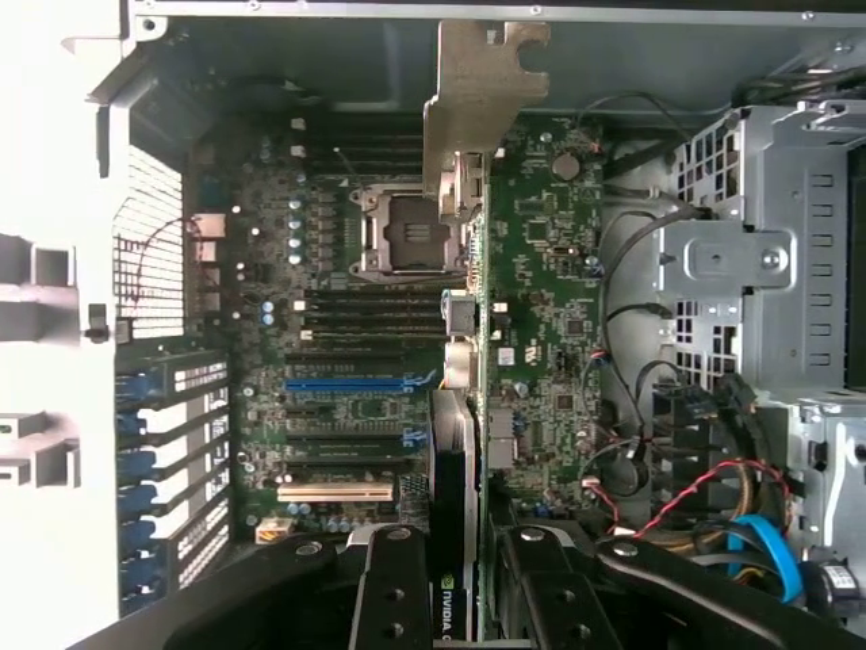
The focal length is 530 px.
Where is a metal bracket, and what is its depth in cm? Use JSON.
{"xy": [708, 257], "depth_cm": 33.2}
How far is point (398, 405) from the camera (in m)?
0.41
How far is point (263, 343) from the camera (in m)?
0.41
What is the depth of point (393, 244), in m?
0.41
